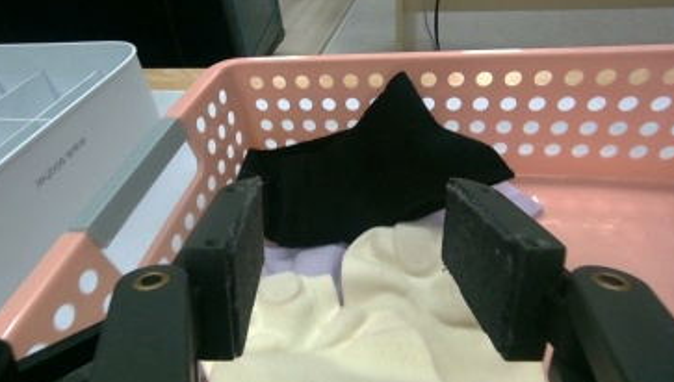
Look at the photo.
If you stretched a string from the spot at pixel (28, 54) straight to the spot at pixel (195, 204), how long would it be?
10.1 in
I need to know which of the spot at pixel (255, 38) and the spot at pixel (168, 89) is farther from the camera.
the spot at pixel (255, 38)
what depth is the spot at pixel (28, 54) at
13.2 in
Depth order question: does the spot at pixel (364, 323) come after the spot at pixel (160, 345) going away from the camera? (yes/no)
yes
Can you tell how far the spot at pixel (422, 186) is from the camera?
7.7 in
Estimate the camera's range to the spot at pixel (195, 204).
8.5 in
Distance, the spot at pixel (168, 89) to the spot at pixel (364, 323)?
14.9 in
